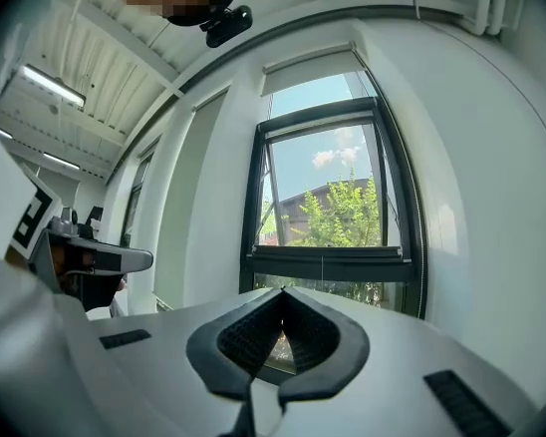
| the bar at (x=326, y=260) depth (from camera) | 55.1 centimetres. |
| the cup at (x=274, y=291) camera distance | No cup visible. |
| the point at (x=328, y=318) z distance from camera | 6.4 centimetres. |
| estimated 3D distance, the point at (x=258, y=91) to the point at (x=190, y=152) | 68.6 centimetres. |
